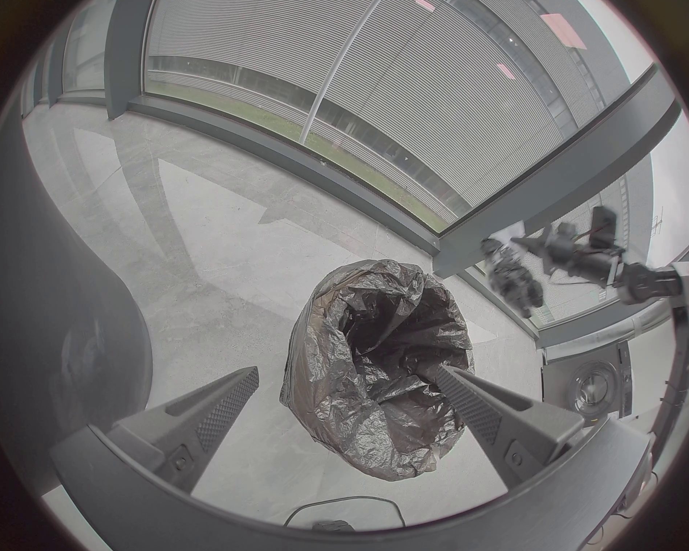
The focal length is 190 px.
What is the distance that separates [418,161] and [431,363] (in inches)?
21.78

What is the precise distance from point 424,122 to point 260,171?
0.48 m

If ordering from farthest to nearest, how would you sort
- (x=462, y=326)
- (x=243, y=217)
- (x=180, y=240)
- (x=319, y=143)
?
(x=319, y=143), (x=243, y=217), (x=180, y=240), (x=462, y=326)

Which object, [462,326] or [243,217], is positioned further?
[243,217]

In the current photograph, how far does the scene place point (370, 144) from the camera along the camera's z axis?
49.0 centimetres

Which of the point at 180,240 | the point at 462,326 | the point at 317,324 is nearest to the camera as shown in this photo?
the point at 317,324

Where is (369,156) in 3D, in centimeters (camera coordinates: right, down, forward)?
(7.7, -37.1, 52.1)

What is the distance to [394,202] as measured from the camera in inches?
24.63

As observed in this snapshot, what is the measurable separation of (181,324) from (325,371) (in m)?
0.31

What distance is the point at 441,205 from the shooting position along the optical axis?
0.59 m

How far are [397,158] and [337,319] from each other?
21.86 inches

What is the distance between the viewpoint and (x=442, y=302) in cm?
23.8

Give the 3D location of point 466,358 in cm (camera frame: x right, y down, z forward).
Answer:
(16.8, 11.4, 21.7)

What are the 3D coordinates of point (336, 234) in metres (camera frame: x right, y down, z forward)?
(-0.021, -0.114, 0.511)

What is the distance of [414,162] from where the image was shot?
0.50m

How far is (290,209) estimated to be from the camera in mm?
470

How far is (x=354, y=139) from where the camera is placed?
0.48m

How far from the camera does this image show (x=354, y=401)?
0.13 m

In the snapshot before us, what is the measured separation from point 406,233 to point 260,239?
473 mm

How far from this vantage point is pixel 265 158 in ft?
1.62

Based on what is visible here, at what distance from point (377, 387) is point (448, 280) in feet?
1.91

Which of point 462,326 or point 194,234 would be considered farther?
point 194,234

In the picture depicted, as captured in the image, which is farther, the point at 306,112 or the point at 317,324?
the point at 306,112
